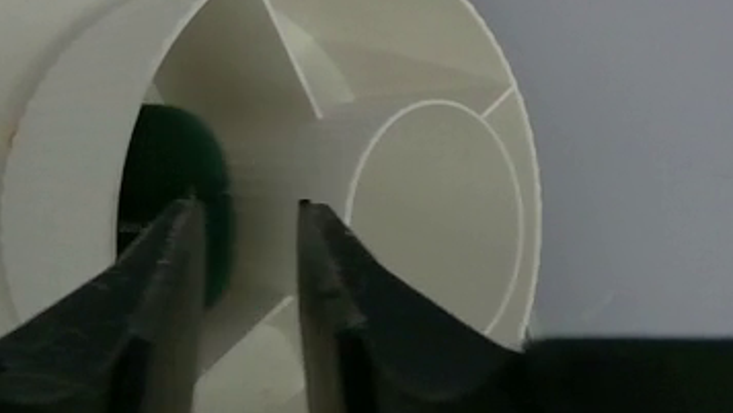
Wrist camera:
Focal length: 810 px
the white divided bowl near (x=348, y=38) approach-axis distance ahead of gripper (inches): 4.2
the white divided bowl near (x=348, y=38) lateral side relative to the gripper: right
